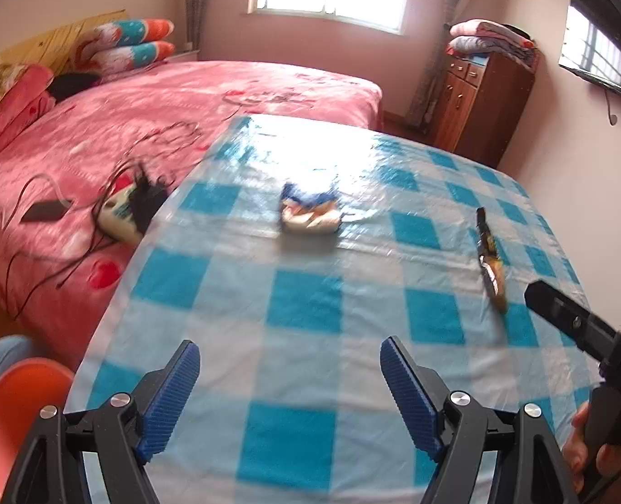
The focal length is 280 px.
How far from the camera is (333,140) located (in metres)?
0.43

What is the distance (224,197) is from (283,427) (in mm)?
234

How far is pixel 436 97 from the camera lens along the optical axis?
1.94 meters

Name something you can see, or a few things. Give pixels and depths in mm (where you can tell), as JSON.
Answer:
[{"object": "orange bucket", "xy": [23, 409]}, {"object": "worktop", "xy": [303, 300], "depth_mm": 214}]

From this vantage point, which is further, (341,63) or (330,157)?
(341,63)

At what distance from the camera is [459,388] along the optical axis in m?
0.18

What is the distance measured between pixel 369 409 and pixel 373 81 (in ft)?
8.70

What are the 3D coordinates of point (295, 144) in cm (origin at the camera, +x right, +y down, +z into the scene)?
(-2.0, -16.3, 39.9)

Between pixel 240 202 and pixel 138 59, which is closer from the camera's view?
pixel 240 202

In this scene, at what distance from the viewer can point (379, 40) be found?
186.9cm

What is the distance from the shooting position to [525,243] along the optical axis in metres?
0.33

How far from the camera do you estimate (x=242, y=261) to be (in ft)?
0.76

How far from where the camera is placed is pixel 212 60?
2.24 meters

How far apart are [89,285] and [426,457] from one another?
406 mm

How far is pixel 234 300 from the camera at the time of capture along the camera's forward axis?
0.671 ft

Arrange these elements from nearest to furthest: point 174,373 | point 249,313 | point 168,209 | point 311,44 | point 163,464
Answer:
1. point 174,373
2. point 163,464
3. point 249,313
4. point 168,209
5. point 311,44

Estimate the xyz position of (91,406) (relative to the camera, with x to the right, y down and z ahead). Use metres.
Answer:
(-0.147, 0.103, 0.123)

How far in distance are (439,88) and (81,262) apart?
255.8 cm
